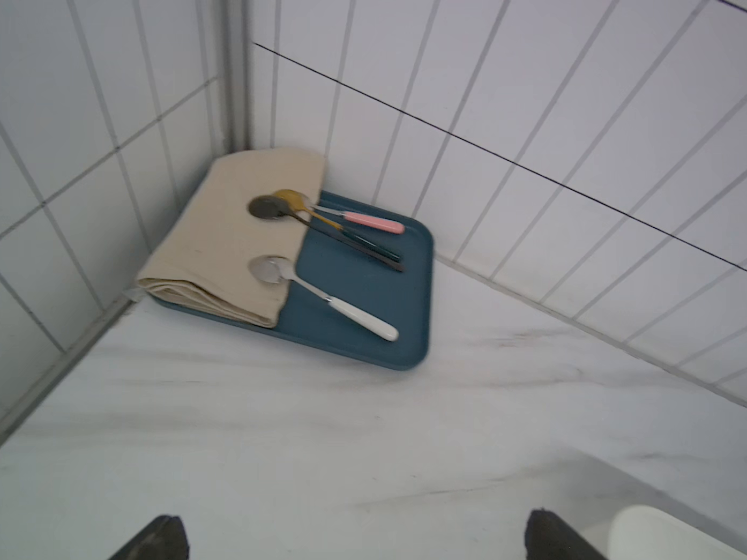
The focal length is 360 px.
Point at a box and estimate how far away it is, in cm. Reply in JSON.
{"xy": [647, 546], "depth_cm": 33.4}
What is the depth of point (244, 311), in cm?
36.2
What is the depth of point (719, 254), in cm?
38.6
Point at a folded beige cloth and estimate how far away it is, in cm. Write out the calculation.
Location: (225, 235)
Edge pixels: (185, 208), (299, 246)
Apparent size = √((299 − 185)² + (246 − 208)²) = 120 px
Actual size ≈ 13.5 cm
Distance from the camera = focal length × actual size / apparent size = 360 × 13.5 / 120 = 40.5 cm
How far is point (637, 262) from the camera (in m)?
0.419
